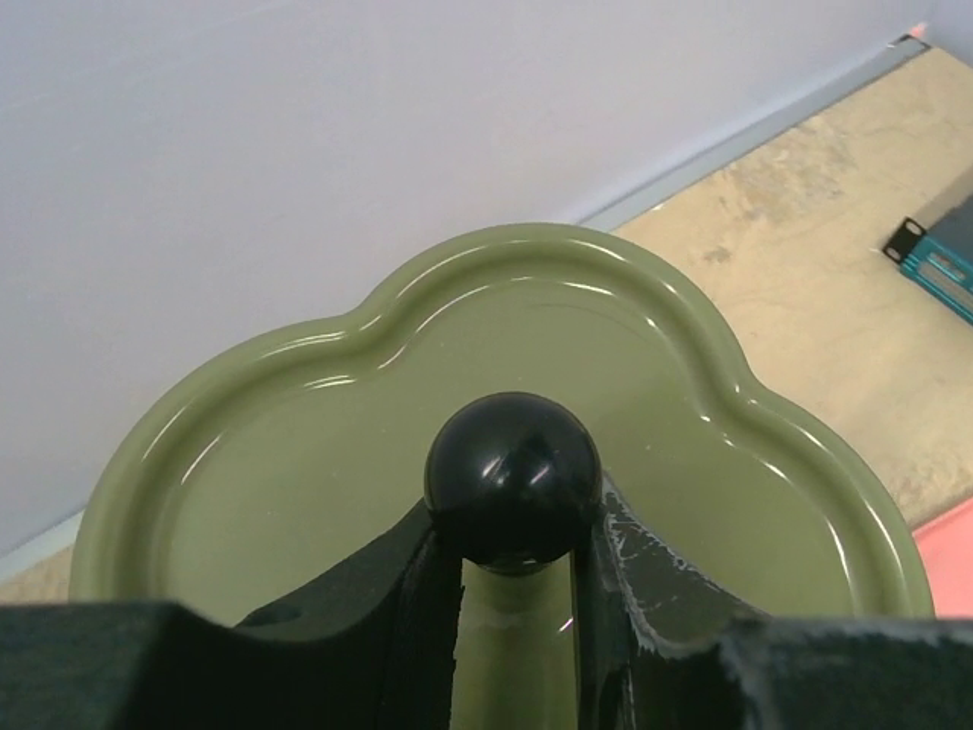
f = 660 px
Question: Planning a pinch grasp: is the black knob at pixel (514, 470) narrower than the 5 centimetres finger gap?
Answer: Yes.

